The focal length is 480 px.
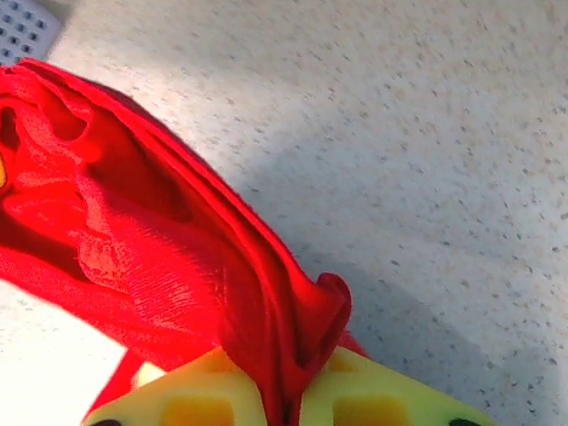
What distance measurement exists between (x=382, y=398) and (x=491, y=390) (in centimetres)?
20.0

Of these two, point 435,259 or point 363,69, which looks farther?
point 363,69

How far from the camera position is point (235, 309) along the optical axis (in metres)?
0.076

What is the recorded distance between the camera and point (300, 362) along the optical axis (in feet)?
0.258

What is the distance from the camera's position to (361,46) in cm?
32.8

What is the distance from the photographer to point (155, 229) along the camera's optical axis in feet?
0.290

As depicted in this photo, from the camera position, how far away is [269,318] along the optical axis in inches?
2.89

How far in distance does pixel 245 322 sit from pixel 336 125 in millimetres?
259

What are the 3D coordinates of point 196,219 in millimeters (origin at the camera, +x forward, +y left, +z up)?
(92, 17, -1)

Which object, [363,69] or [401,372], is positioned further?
[363,69]

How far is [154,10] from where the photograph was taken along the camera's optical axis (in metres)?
0.439

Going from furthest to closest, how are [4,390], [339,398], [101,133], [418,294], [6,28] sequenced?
1. [6,28]
2. [4,390]
3. [418,294]
4. [101,133]
5. [339,398]

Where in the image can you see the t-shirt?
[118, 236]

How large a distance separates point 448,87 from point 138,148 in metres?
0.242

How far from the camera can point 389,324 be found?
0.270m

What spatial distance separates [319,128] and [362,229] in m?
0.079

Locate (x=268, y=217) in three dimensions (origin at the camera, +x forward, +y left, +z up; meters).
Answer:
(0.323, 0.011, -0.003)

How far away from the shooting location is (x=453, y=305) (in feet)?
0.847
